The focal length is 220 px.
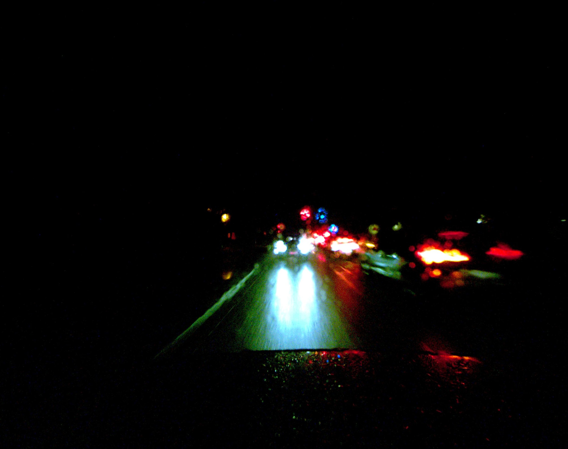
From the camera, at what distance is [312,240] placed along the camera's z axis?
3109 centimetres

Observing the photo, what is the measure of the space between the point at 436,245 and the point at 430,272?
738 millimetres

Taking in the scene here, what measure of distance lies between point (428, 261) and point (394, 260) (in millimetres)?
1349

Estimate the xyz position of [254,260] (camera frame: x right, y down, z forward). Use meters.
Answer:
(-1.89, 2.33, 14.44)

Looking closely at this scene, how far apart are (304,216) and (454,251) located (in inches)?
1790

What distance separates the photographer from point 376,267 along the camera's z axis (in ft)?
22.7

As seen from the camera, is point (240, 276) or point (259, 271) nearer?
point (240, 276)

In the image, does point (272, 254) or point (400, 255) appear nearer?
point (400, 255)

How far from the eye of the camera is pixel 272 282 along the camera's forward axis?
26.1 ft

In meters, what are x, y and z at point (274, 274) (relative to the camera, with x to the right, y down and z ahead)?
(-0.39, 2.16, 9.56)

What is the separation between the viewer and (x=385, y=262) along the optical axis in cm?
620

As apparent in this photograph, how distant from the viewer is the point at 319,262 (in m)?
13.1

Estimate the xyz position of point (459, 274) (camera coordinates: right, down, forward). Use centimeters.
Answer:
(328, 93, 397)

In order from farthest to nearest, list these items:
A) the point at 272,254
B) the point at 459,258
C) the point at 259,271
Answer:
the point at 272,254
the point at 259,271
the point at 459,258

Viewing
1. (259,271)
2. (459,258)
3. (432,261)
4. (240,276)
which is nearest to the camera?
(459,258)

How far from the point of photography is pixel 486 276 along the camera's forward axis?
13.1 ft

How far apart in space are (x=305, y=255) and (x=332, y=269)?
175 inches

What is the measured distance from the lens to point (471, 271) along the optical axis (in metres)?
3.98

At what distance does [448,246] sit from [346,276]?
4.58 meters

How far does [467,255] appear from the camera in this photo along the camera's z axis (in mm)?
3994

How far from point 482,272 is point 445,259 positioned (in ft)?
2.07

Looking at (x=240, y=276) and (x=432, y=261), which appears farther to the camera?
(x=240, y=276)

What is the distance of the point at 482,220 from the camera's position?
186 ft
